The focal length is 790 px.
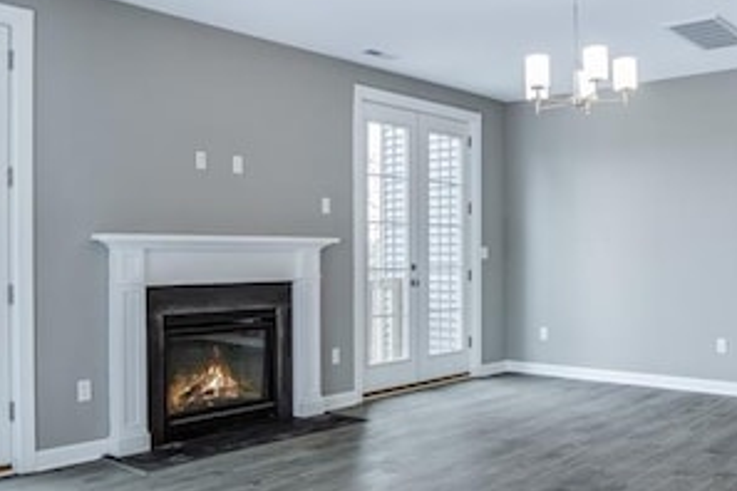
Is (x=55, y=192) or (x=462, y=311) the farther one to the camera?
(x=462, y=311)

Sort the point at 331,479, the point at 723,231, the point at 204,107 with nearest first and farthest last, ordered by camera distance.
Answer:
the point at 331,479 → the point at 204,107 → the point at 723,231

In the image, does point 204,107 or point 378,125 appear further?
point 378,125

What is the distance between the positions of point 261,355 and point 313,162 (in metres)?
1.53

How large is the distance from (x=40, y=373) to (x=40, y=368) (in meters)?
0.03

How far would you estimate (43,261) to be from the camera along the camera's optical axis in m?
4.57

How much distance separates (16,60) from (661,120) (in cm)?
514

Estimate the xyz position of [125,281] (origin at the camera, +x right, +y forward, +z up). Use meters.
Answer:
(-1.46, 4.86, -0.22)

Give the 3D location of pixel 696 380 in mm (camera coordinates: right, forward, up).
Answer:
(2845, 6665, -1172)

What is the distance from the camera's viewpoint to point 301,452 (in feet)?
15.8

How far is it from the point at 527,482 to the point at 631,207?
12.1 ft

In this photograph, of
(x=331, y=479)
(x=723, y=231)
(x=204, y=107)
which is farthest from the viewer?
(x=723, y=231)

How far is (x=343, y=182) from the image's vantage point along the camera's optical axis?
6313 mm

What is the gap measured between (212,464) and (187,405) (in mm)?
732

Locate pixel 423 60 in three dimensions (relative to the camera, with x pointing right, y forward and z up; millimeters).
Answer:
(454, 6362, 1492)

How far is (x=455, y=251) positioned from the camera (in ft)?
24.4

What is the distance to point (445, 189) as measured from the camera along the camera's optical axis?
733 centimetres

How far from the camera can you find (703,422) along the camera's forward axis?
5.47m

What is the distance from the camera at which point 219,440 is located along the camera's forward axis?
511 cm

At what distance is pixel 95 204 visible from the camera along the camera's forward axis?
4.82m

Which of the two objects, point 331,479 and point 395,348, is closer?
point 331,479

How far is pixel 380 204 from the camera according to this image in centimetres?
669

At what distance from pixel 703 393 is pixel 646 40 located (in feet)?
9.85
